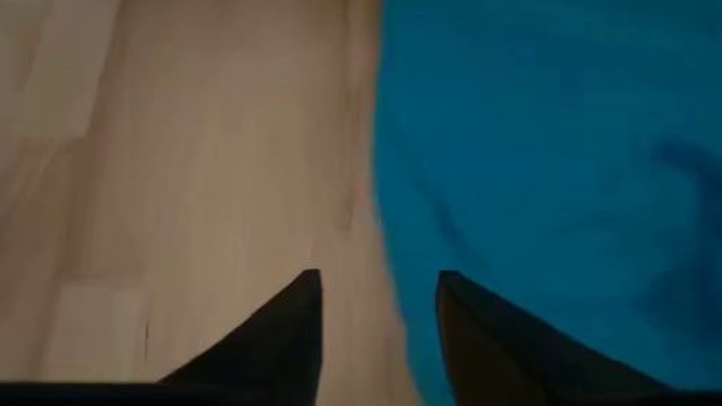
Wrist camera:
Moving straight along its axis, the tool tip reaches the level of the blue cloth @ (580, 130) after 10 cm.
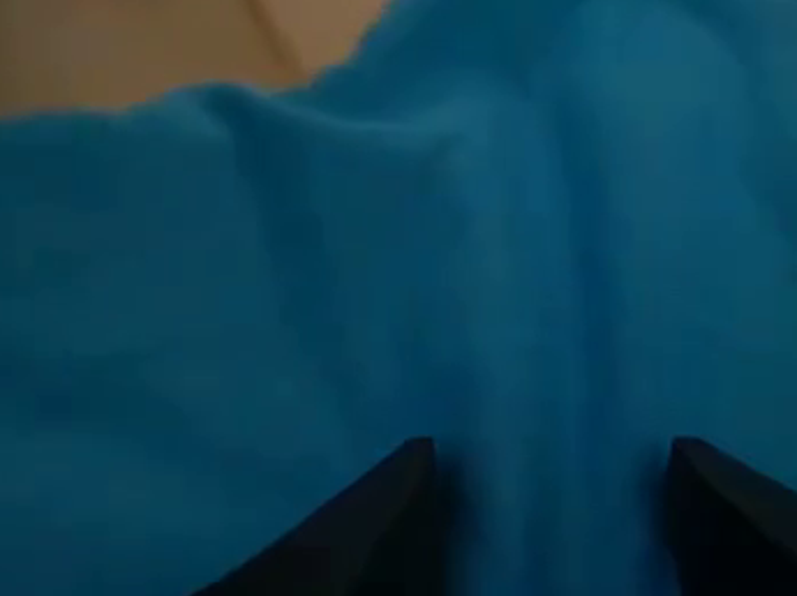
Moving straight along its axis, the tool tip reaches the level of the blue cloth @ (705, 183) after 4 cm.
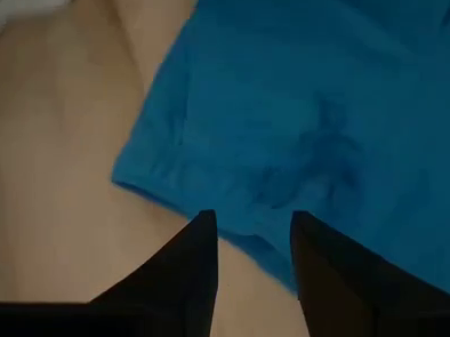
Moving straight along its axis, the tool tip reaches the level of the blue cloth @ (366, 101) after 13 cm.
